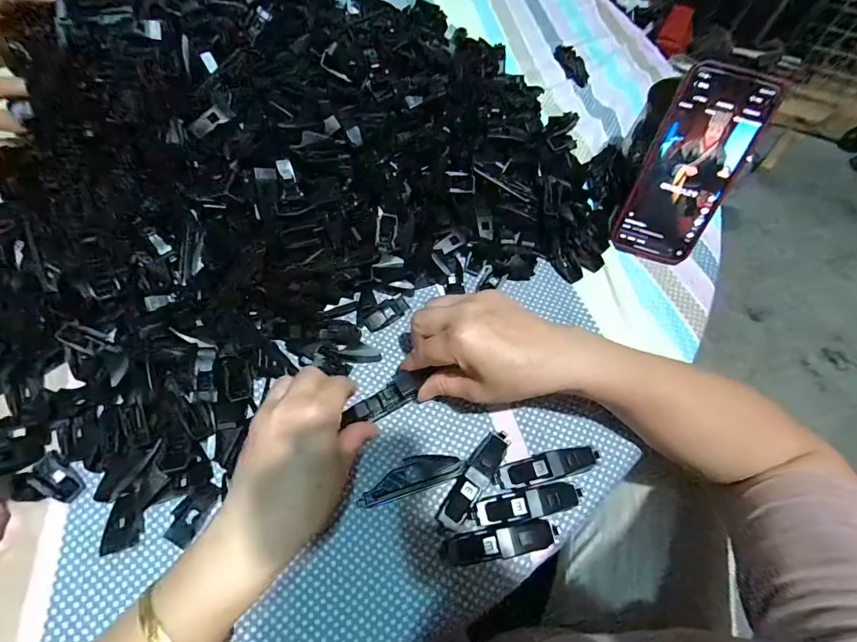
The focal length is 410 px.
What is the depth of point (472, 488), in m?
0.284
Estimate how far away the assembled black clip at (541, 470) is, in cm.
30.0
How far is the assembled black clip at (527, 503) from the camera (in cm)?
28.4
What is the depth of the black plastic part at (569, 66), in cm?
53.3
